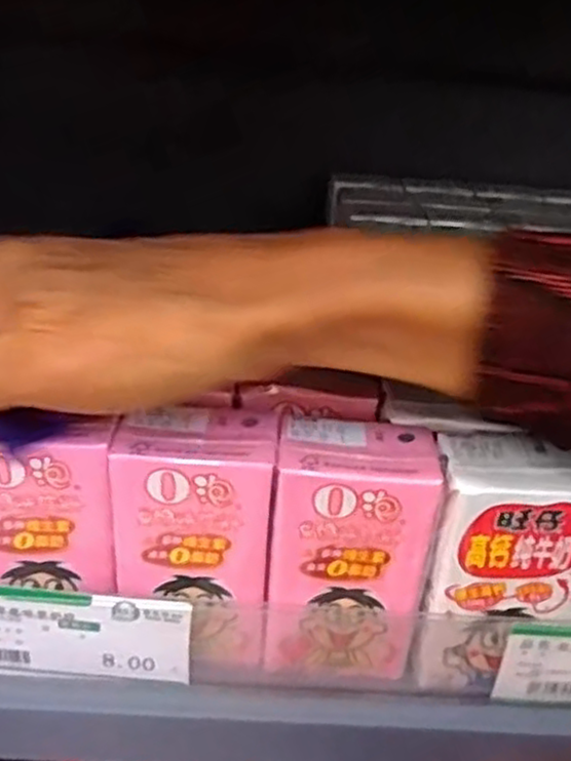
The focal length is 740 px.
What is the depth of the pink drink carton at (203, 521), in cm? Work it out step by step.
Opposite edges: (220, 408), (200, 661)
Physical span ≈ 8.5 cm
Span in pixels = √((220 − 200)² + (661 − 408)²) = 254 px
Depth = focal length × physical span / span in pixels = 740 × 8.5 / 254 = 24.8 cm
